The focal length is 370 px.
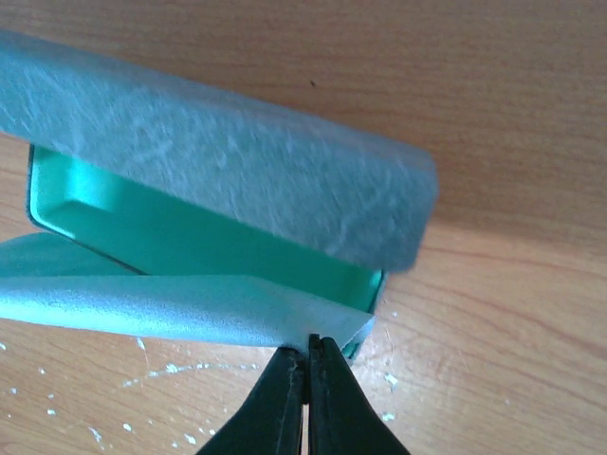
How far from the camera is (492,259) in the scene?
0.13 meters

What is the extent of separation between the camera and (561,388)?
131mm

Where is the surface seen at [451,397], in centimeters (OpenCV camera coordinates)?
(5.8, 6.7, 14.4)

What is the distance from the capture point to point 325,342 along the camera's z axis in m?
0.09

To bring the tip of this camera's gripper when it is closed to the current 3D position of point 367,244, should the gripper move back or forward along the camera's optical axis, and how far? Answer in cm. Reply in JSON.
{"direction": "back", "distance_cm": 3.8}

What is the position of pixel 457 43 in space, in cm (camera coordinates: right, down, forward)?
(5.0, -5.9, 12.0)

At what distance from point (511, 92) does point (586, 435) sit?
0.12 m

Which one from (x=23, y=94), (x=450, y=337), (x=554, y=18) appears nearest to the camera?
(x=23, y=94)

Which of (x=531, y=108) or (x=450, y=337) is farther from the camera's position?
(x=450, y=337)

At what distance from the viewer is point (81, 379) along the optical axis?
20.7 cm

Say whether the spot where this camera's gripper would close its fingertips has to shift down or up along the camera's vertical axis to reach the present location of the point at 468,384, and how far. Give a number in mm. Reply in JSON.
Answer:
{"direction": "down", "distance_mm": 28}

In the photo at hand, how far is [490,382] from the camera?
138 mm

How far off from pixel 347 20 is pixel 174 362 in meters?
0.17

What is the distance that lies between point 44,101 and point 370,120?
9.8 centimetres

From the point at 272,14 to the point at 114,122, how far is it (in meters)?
0.09

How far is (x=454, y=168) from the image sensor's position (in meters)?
0.13

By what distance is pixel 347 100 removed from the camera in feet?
0.44

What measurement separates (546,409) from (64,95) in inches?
6.87

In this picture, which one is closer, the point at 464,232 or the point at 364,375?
the point at 464,232

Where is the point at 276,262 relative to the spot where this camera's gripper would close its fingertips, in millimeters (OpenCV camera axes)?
(-12, -18, 58)

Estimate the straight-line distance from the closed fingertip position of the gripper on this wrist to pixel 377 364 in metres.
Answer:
0.07

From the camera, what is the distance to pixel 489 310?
0.13 m

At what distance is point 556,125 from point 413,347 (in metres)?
0.09

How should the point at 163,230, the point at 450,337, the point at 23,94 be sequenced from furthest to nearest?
the point at 163,230 → the point at 450,337 → the point at 23,94

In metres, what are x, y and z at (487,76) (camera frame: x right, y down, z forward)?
(0.060, -0.048, 0.119)

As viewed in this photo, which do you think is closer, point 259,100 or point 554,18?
point 554,18

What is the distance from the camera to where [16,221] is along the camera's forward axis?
0.648 ft
